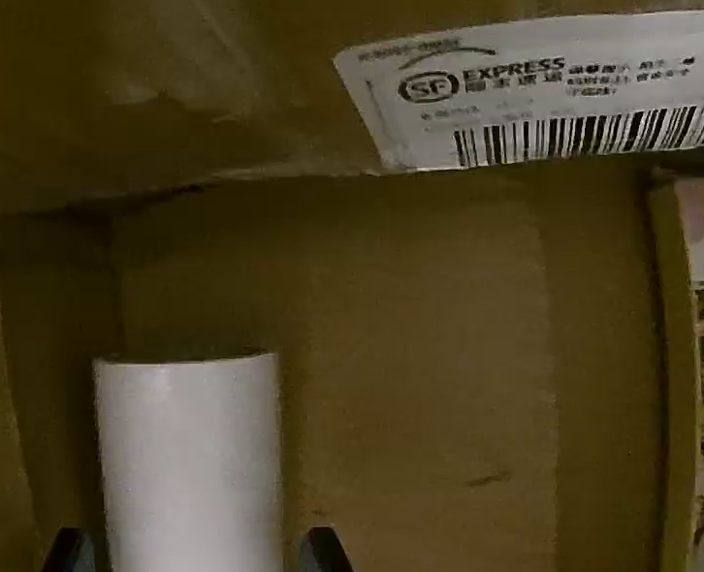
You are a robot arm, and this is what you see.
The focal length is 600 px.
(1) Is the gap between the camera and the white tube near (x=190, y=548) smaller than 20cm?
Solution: yes
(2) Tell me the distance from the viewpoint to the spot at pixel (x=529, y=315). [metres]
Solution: 0.148m
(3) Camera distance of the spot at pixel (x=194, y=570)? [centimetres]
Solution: 12.2cm
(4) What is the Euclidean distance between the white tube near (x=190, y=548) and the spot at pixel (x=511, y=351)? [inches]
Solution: 3.6in
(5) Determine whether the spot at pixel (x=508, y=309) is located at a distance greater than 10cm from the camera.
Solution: yes
